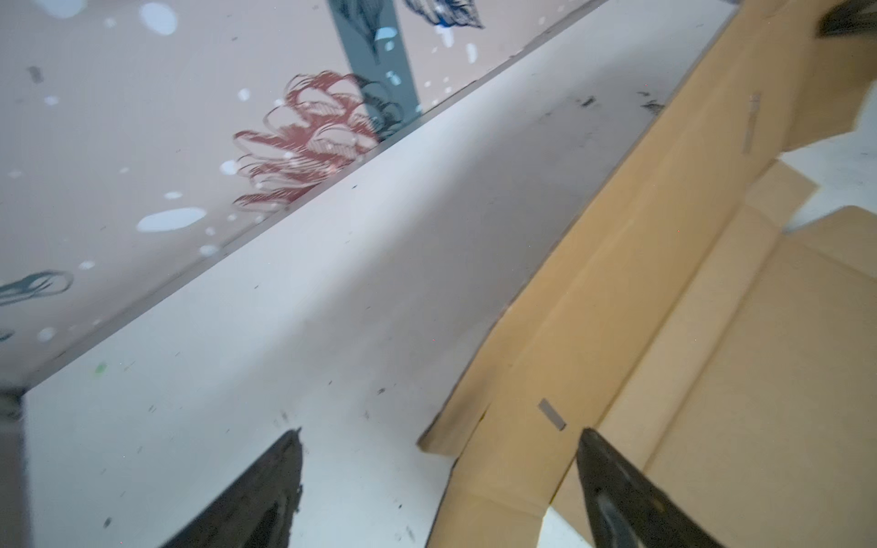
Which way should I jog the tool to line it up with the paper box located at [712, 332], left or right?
For the paper box located at [712, 332], it's right.

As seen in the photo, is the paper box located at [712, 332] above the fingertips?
Yes.

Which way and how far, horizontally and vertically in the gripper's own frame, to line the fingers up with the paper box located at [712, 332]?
You'd move 26.3 centimeters right and 9.6 centimeters down.

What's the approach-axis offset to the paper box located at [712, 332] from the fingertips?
Approx. 17.3 centimeters.

